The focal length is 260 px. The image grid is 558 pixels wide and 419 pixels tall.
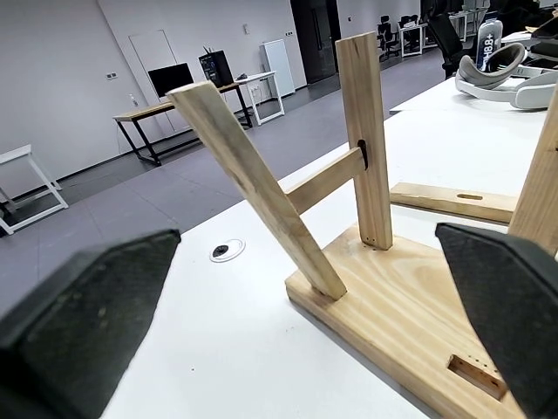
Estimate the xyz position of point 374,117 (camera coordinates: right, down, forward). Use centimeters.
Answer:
(7.4, -9.1, 22.8)

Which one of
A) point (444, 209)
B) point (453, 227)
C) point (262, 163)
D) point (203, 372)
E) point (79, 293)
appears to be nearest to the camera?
point (79, 293)

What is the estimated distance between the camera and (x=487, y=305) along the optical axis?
72 millimetres

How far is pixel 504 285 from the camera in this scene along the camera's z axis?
65 mm

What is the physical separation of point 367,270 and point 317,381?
0.380 ft

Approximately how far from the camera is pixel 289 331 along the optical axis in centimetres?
27.1

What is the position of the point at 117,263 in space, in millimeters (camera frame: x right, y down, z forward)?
(-41, 10, 63)

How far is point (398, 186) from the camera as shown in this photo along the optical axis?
0.418 meters

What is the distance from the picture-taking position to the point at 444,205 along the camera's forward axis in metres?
0.361

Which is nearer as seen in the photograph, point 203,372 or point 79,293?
point 79,293

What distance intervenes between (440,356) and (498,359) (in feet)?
0.472

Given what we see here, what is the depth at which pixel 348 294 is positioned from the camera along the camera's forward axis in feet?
0.838

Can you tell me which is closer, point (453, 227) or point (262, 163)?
point (453, 227)

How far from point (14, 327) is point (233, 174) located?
0.481 feet

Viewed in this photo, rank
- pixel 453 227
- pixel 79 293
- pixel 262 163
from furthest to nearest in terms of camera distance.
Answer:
pixel 262 163 → pixel 453 227 → pixel 79 293

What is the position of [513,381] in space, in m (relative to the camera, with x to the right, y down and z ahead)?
(0.056, 0.039, 0.064)

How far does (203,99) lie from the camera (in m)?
0.154

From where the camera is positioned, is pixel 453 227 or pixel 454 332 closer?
pixel 453 227

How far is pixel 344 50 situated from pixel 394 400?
0.899 ft

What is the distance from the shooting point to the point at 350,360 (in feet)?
0.759

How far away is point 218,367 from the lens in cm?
26.0

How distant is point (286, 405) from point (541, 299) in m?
0.214

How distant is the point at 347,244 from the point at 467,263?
0.238 metres
